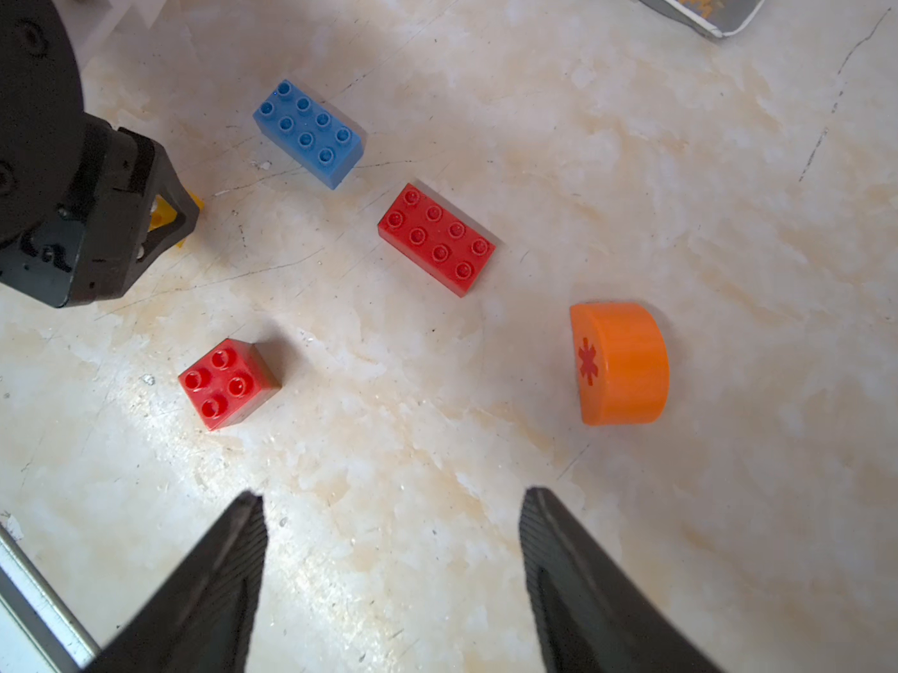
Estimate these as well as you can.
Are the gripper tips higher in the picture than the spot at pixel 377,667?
Yes.
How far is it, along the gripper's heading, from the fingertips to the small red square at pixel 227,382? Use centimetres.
Around 10.9 cm forward.
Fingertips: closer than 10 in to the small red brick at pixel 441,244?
Yes.
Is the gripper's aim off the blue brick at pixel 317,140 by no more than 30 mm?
No.
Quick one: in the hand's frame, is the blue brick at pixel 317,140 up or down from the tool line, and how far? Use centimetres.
The up/down move of the end effector in its own frame that lines it up with the blue brick at pixel 317,140 is 4.2 cm up.
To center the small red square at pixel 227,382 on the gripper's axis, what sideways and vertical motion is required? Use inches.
Move 3.2 in to the left and 2.0 in down.
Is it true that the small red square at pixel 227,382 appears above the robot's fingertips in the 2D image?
Yes.
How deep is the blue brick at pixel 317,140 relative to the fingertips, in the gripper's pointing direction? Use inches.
8.5 in or so.
